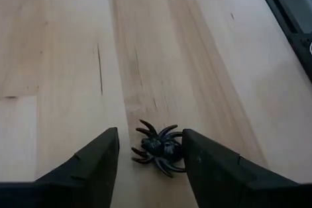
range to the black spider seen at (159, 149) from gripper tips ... 0.007 m.
